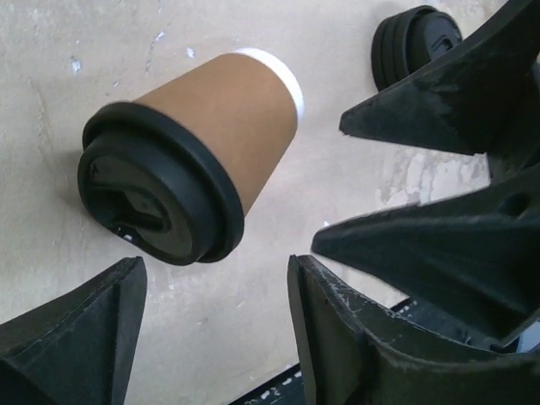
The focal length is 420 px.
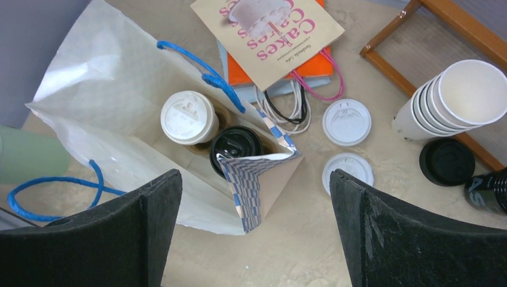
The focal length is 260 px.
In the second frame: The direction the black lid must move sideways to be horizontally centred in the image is left.
